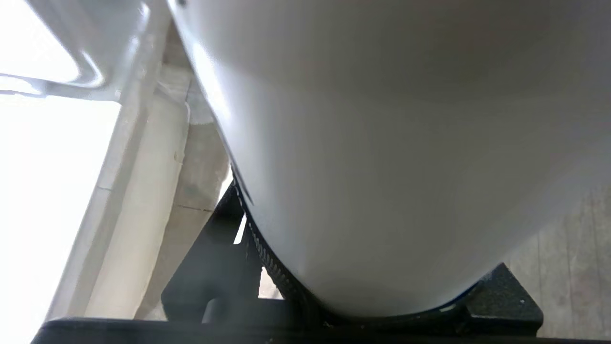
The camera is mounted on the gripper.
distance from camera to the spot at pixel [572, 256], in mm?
Approximately 710 mm.

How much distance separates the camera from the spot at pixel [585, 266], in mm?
It's roughly 705 mm from the lens.

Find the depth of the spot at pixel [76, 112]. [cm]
Its depth is about 23.2 cm.

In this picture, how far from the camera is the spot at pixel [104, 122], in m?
I'd say 0.240 m.

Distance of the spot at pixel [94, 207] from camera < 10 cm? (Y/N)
N

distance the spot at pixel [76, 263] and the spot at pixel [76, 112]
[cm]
Roughly 11.3 cm.

